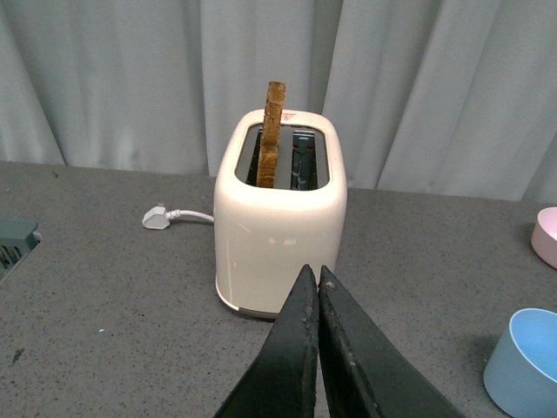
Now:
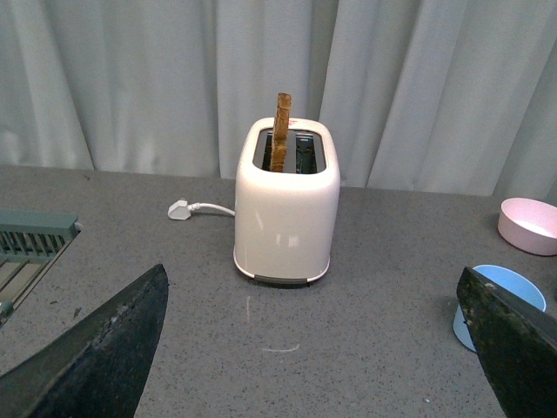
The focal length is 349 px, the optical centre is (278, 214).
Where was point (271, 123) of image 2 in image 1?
[262, 118]
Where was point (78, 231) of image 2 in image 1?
[37, 241]
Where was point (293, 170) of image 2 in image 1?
[287, 181]
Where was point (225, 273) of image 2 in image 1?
[205, 301]
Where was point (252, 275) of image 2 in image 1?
[237, 308]
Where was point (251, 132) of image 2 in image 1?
[236, 132]
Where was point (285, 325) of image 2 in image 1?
hidden
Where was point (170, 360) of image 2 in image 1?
out of view
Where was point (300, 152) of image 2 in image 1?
[299, 153]
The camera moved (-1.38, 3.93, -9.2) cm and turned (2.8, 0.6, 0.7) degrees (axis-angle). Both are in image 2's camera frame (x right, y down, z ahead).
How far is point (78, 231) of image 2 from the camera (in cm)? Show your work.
In image 1: (37, 241)
Lens distortion: small
Corrected for the turn = (37, 241) rotated by (-2.8, -0.6, -0.7) degrees = (31, 262)
Disparity in x = 31 − 78 = -47 px
Pixels from centre = 31 − 278 = -247 px
Depth = (focal length × move right − pixels from centre × move ahead) ÷ disparity = (349 × (-1.38) − (-247) × (-9.2)) ÷ (-47) = (-481.62 − 2272.4) ÷ (-47) = -2754.02 ÷ (-47) = 58.6 cm
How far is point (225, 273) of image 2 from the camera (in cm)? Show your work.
In image 1: (205, 301)
Lens distortion: small
Corrected for the turn = (205, 301) rotated by (-2.8, -0.6, -0.7) degrees = (201, 321)
Disparity in y = 321 − 273 = 48 px
Pixels from centre = 321 − 214 = 107 px
Depth = (focal length × move down − pixels from centre × move ahead) ÷ disparity = (349 × 3.93 − 107 × (-9.2)) ÷ 48 = (1371.57 − (-984.4)) ÷ 48 = 2355.97 ÷ 48 = 49.1 cm
